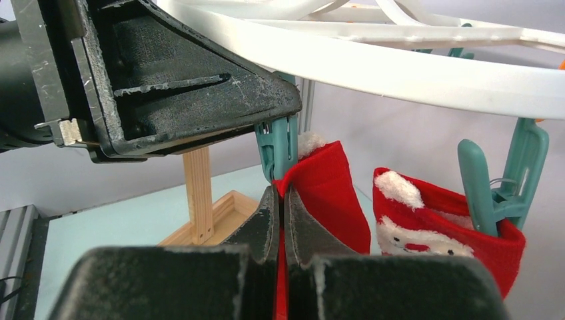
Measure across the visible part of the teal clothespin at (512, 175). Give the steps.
Physical span ≈ 3.5 cm
Edge pixels: (463, 188), (542, 168)
Span in the image = √((542 - 463)² + (188 - 168)²) = 81 px
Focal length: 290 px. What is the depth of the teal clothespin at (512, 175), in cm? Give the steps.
Distance = focal length × physical span / span in the image = 290 × 3.5 / 81 = 12.5 cm
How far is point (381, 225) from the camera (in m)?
0.160
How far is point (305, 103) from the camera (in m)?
0.869
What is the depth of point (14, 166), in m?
0.610
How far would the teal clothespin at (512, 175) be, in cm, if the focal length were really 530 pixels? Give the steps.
Distance = focal length × physical span / span in the image = 530 × 3.5 / 81 = 22.9 cm
